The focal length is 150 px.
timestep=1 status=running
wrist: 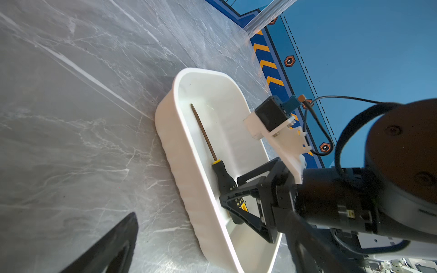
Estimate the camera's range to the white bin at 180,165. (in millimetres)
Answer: Approximately 170 mm.
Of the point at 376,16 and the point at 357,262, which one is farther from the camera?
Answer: The point at 376,16.
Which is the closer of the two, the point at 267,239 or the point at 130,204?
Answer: The point at 130,204.
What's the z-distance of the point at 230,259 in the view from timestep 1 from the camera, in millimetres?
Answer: Approximately 147 mm.
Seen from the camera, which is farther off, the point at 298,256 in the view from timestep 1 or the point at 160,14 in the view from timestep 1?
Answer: The point at 160,14 in the view from timestep 1.
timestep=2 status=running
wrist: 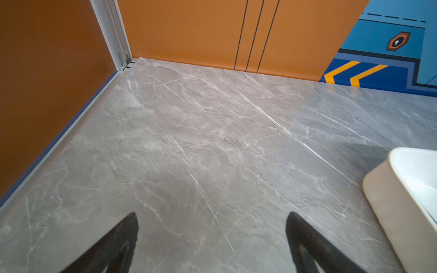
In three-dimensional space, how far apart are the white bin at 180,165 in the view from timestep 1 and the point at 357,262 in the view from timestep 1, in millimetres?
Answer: Approximately 399 mm.
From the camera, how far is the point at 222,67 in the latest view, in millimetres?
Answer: Approximately 473 mm.
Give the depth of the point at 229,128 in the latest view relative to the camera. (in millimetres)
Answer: Approximately 301 mm.
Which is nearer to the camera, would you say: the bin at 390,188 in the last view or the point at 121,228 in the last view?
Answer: The point at 121,228 in the last view.
